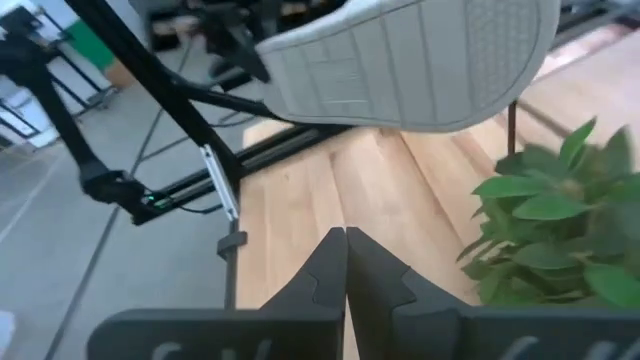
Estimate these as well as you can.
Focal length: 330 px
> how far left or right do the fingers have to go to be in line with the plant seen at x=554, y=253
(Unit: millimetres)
139 millimetres right, more or less.
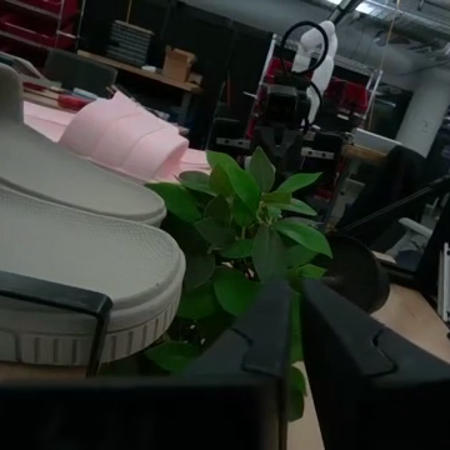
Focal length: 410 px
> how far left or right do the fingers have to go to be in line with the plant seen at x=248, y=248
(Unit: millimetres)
17 millimetres left, more or less.
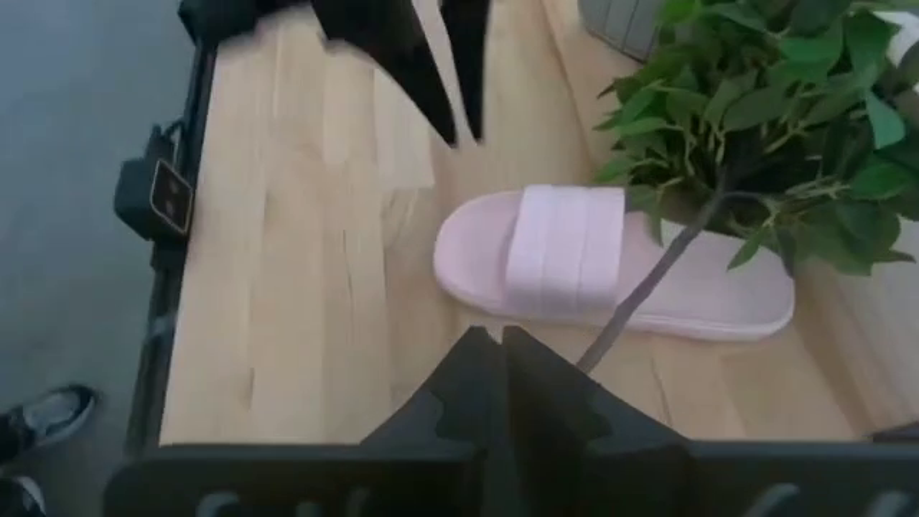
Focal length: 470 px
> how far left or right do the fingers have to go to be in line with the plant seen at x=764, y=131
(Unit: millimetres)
174 millimetres right, more or less.
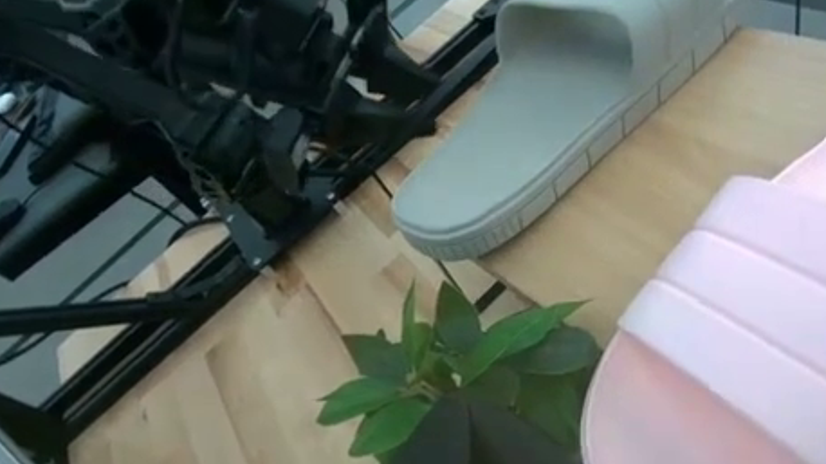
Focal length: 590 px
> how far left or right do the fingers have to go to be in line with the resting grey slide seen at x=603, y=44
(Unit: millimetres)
83 millimetres right, more or less.
